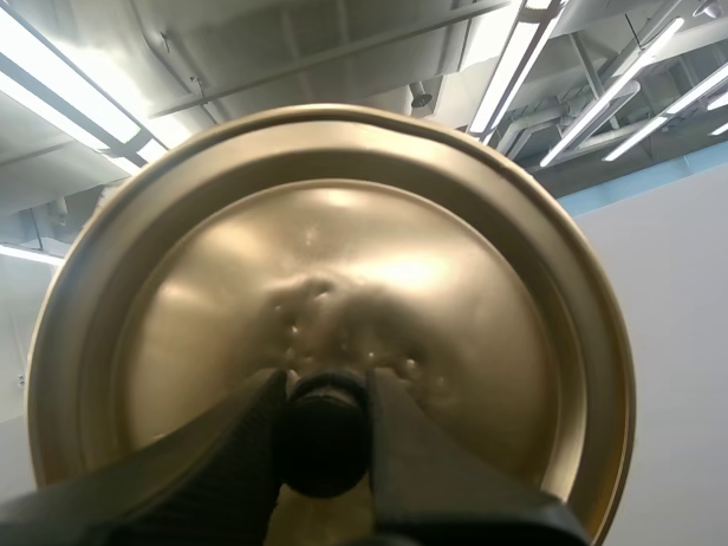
how far between the point at (57, 78) and the point at (290, 423)
(1) 1180 millimeters
(2) 1764 millimeters
1
Give me the depth of the point at (57, 78).
(1) 377 millimeters
(2) 994 millimeters
(3) 612 millimeters
2
ok so the point at (668, 447) and the point at (290, 423), which one is further away from the camera in this shot
(1) the point at (668, 447)
(2) the point at (290, 423)
1
Hey, which is nearer the camera, the point at (459, 80) or the point at (639, 482)?
(1) the point at (459, 80)
(2) the point at (639, 482)
2
depth of the point at (34, 233)
(1) 1971 millimeters
(2) 3746 millimeters
2
Work out how far the point at (51, 89) is from the camera's viewpoint.
(1) 1023 millimeters
(2) 523 millimeters
1
Now find how far the point at (459, 80) is from the point at (639, 482).
(1) 1554 millimeters
(2) 3406 millimeters
2
How far apart are the point at (668, 447) and the point at (51, 89) in real space, point to point?
(1) 2759 millimeters
(2) 1277 millimeters
(3) 591 millimeters
2
